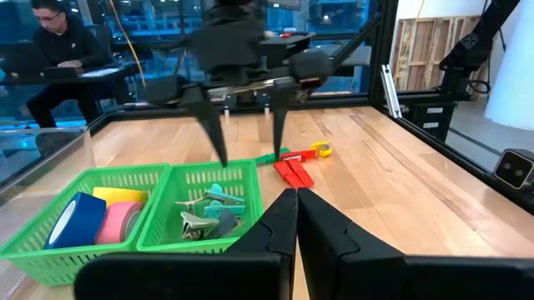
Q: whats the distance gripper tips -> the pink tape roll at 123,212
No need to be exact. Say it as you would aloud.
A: Twenty-five centimetres.
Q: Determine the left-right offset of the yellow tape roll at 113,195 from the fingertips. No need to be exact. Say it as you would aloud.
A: Left by twenty centimetres.
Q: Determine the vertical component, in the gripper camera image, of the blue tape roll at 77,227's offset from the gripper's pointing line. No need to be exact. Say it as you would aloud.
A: Down by ten centimetres.
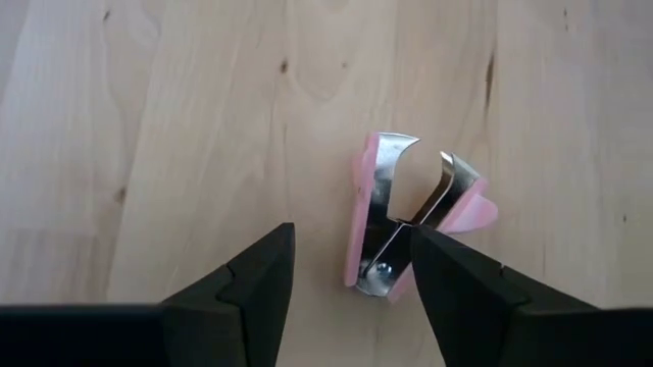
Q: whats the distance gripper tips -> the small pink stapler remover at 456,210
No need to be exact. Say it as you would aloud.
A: Four centimetres.
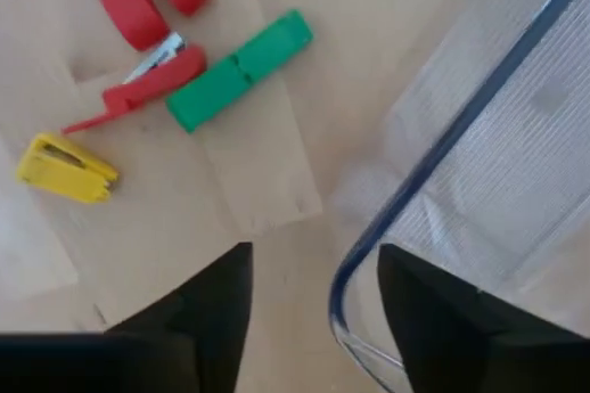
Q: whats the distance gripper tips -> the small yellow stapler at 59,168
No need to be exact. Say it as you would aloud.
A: Thirteen centimetres.
